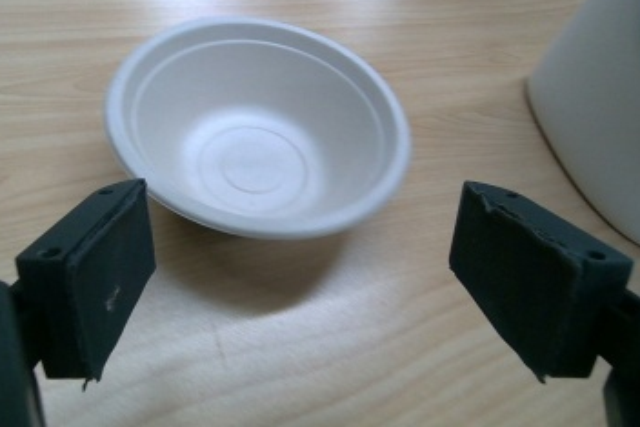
Query: How wide must the gripper open to fit around the white bowl located at column 257, row 128? A rough figure will do. Spell it out.
Result: Thirteen centimetres
